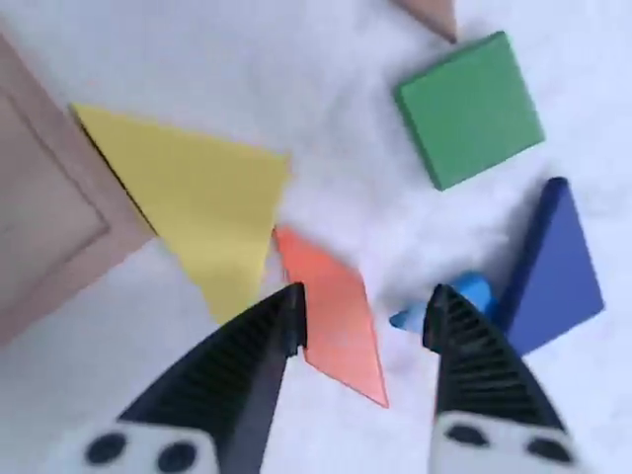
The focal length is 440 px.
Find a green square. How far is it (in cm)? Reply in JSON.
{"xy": [473, 110], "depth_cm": 13.3}
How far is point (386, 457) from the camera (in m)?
0.17
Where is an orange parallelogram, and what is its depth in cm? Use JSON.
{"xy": [336, 316], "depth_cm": 15.2}
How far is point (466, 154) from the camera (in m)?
0.14
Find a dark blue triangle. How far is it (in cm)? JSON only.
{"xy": [553, 262], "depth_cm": 14.2}
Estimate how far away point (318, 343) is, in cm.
15.3
